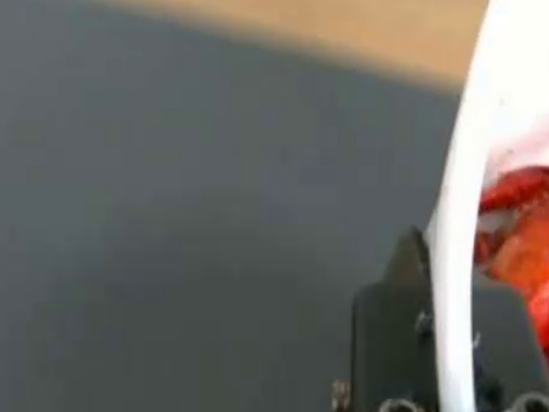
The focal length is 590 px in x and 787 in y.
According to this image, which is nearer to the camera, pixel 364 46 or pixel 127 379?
pixel 127 379

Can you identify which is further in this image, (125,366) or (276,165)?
(276,165)

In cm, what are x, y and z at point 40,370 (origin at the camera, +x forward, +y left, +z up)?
(27.6, 10.1, -5.5)

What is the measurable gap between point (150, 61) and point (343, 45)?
13.3cm

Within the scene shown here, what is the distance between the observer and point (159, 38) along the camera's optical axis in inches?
15.27

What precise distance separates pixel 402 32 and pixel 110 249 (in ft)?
0.83

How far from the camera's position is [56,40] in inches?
14.53

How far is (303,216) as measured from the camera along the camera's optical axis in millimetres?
345

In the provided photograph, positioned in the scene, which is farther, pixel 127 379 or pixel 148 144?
pixel 148 144

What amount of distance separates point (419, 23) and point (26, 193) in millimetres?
293

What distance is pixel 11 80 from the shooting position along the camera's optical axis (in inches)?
13.74

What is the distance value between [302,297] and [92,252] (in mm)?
106

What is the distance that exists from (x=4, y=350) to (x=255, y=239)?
0.409 feet

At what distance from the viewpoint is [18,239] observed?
1.000 feet

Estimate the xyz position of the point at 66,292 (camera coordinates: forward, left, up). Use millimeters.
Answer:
(296, 96, -31)

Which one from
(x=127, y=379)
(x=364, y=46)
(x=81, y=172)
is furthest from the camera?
(x=364, y=46)

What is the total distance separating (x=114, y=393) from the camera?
0.909 feet

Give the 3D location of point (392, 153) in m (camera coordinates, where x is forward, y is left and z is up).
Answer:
(0.382, -0.078, 0.026)

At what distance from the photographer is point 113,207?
0.32 meters

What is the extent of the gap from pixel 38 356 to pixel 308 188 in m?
0.16

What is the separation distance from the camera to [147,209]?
327 millimetres

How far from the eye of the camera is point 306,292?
1.053 ft

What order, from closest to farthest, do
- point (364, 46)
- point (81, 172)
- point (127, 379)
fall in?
point (127, 379) < point (81, 172) < point (364, 46)
